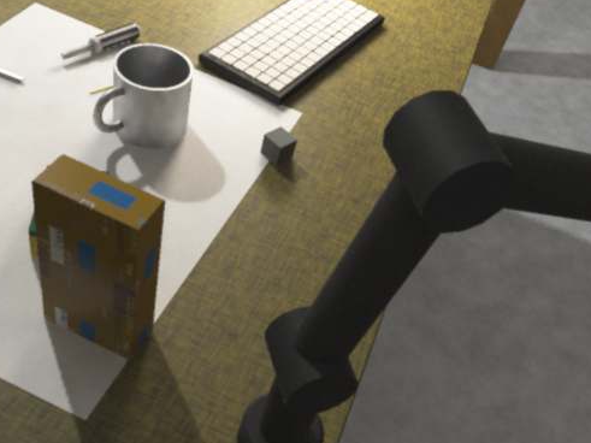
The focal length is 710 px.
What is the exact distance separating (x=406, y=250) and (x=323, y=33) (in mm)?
694

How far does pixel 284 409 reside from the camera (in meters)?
0.517

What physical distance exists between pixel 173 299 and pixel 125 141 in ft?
0.751

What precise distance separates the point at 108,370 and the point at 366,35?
26.45 inches

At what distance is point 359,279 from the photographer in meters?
0.422

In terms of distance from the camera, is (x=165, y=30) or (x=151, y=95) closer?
(x=151, y=95)

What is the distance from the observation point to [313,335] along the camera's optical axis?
462 millimetres

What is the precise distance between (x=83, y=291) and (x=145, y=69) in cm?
34.6

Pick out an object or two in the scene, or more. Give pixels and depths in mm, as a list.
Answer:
- block (278, 146): 820 mm
- keyboard (291, 42): 998 mm

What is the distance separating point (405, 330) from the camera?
1.629 metres

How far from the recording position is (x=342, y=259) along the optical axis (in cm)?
43.7

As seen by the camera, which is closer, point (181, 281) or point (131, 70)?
point (181, 281)

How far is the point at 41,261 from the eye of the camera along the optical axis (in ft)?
1.891

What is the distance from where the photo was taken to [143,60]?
826 millimetres

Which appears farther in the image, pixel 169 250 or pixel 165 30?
pixel 165 30

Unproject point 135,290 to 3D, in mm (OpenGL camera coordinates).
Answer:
(-124, -54, -551)

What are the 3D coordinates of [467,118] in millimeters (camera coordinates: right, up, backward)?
(88, 53, -369)

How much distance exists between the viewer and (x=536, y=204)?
1.305 ft
